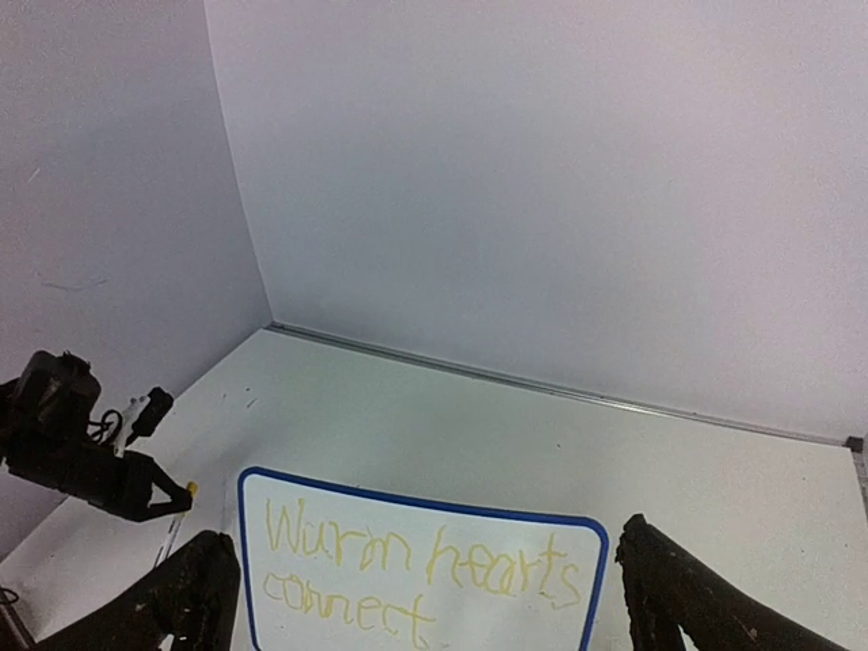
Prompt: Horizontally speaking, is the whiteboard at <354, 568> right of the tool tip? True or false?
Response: false

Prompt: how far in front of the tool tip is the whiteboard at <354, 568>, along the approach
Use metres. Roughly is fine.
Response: 0.15 metres

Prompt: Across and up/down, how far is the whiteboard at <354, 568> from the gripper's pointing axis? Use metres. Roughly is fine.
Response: 0.06 metres to the left; 0.24 metres down

